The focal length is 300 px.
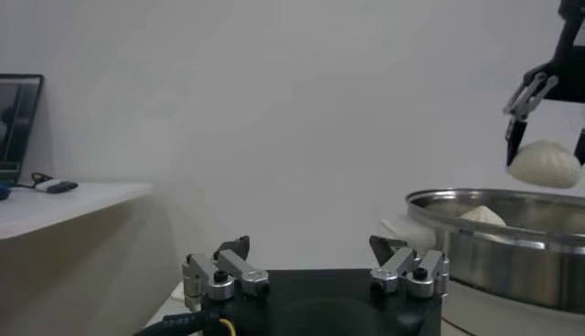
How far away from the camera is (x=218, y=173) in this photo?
0.675m

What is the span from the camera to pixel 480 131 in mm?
670

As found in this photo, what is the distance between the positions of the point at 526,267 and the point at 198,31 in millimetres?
681

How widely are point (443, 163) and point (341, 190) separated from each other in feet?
0.787

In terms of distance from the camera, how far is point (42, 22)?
25.13 inches

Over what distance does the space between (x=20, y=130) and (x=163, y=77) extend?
31.3 cm

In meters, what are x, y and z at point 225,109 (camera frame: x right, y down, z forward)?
(-0.154, -0.135, 0.659)

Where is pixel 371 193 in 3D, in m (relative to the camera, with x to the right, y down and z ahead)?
(0.173, 0.051, 0.683)

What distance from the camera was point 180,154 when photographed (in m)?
0.669

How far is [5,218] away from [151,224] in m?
0.341

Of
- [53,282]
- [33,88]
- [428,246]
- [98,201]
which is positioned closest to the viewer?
[428,246]

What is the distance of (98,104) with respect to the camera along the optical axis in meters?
0.656

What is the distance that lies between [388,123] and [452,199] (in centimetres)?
22.6

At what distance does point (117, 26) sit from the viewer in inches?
25.16

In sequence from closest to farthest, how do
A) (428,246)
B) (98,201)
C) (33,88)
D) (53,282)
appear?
(428,246) → (98,201) → (33,88) → (53,282)

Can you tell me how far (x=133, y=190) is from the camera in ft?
1.905

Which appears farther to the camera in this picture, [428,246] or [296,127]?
[296,127]

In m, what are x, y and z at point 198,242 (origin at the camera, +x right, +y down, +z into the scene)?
(-0.223, 0.165, 0.692)

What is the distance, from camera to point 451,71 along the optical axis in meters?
0.655

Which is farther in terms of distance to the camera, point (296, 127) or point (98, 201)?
point (296, 127)

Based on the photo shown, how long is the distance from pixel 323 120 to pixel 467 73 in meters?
0.335

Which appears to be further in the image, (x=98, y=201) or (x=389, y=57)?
(x=389, y=57)

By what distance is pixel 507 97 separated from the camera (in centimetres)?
66.2
